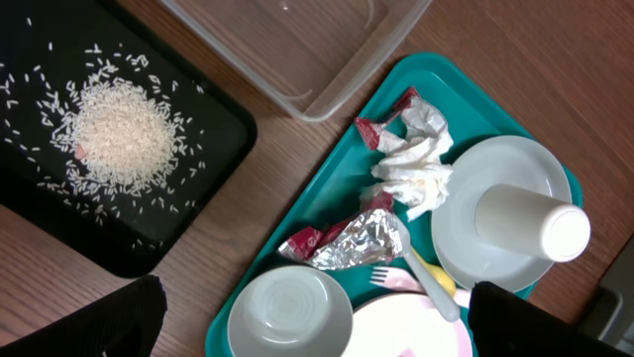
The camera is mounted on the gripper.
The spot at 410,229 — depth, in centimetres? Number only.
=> 36.8
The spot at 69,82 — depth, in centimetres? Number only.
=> 29.0
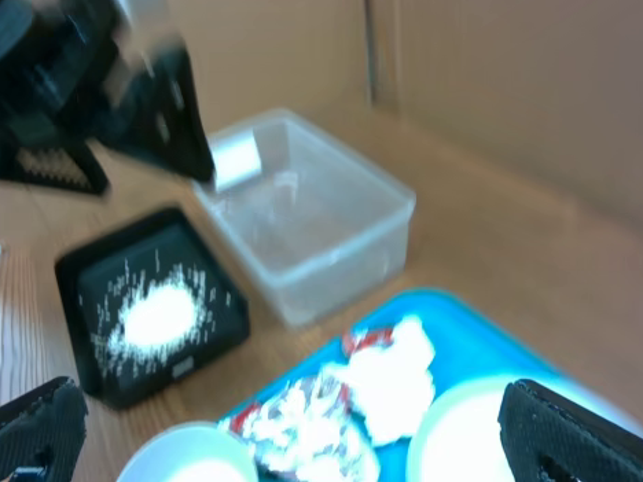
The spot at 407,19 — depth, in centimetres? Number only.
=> 70.8
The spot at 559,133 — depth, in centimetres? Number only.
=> 57.2
